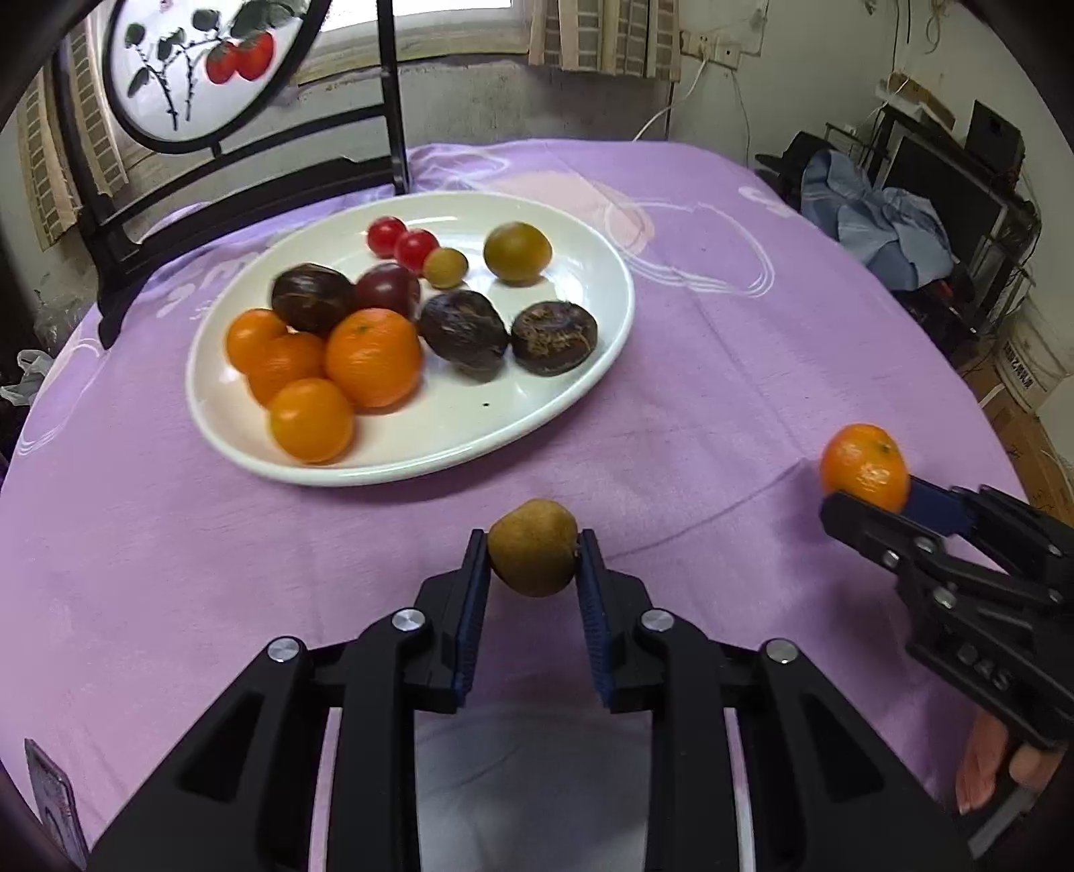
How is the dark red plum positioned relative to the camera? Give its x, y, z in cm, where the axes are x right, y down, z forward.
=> -7.2, -7.7, 19.1
